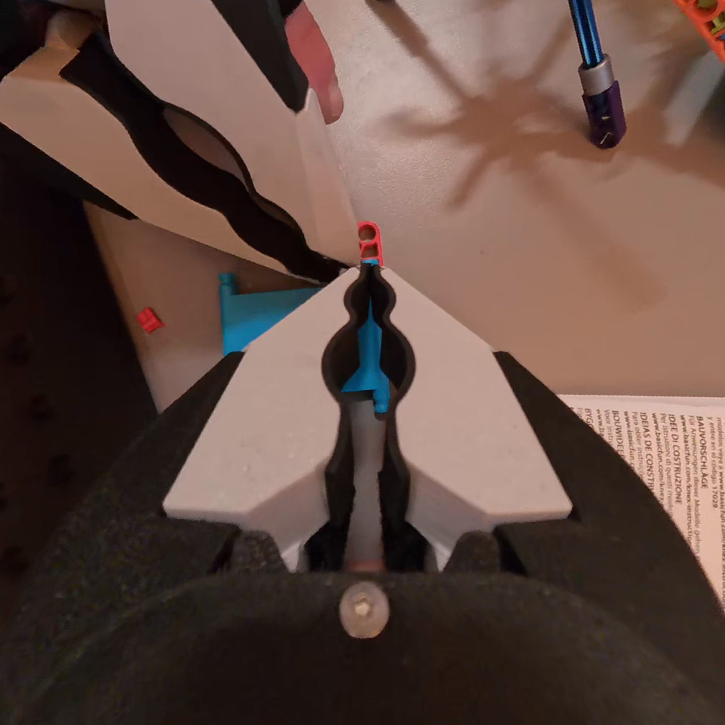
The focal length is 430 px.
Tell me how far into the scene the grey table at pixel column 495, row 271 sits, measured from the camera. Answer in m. 0.159 meters.
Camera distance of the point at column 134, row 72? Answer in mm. 88 millimeters.
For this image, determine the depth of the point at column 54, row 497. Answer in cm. 15.1 centimeters.
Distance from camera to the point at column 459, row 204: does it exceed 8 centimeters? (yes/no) Yes.
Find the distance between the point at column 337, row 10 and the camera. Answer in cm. 16.0 centimeters.
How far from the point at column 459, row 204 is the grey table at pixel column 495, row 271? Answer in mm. 30 millimeters.
